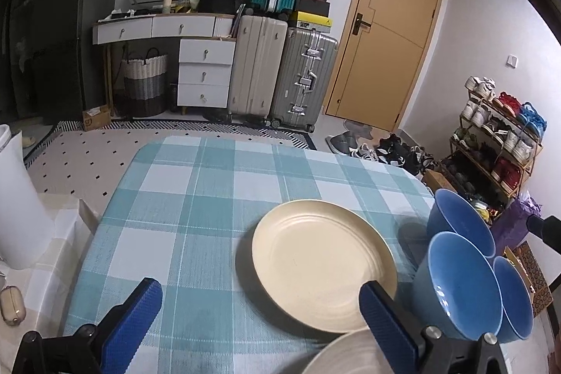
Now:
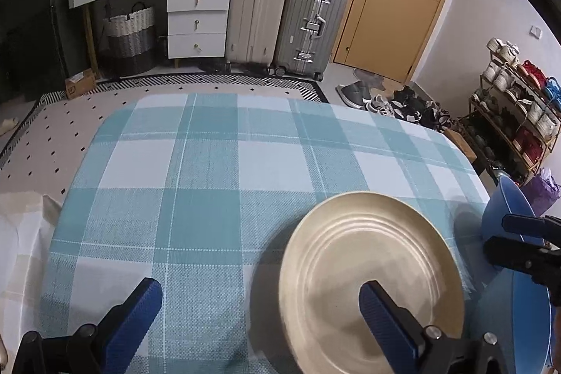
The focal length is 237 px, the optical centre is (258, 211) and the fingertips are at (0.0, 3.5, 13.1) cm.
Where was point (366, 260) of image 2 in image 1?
[316, 245]
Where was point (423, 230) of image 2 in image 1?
[363, 228]
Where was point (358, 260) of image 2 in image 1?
[309, 245]
